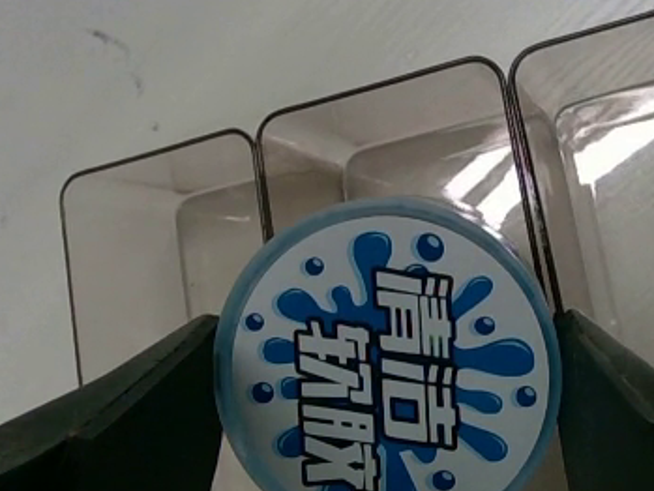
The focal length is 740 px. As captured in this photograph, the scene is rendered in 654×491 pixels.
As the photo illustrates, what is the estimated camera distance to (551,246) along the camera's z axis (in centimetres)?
24.4

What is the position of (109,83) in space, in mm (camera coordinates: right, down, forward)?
(-96, -72, 340)

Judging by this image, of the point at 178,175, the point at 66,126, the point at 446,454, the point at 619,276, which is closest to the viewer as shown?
the point at 446,454

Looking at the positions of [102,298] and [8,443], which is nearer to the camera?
[8,443]

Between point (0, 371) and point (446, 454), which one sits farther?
point (0, 371)

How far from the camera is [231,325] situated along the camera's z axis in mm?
139

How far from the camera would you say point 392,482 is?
132 millimetres

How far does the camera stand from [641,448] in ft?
0.276

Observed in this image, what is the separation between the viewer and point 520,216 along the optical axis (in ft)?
0.823

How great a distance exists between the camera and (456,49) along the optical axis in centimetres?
26.7

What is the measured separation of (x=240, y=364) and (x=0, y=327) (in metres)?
0.257

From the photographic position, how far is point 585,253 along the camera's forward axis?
24.0 cm

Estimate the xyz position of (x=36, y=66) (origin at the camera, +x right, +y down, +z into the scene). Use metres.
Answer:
(-0.135, -0.084, 0.362)

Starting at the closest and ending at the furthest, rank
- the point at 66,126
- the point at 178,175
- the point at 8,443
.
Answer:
the point at 8,443, the point at 178,175, the point at 66,126

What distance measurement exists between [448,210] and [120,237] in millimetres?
227

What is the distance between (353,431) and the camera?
0.134 metres

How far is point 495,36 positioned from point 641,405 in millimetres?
197

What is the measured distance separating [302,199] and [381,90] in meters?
0.082

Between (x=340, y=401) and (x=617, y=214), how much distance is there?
0.471 feet

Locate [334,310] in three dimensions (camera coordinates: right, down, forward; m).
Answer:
(0.002, 0.012, 0.135)

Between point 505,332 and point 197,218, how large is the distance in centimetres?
20.3

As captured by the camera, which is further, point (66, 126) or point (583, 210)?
point (66, 126)

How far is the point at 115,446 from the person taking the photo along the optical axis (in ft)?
0.311
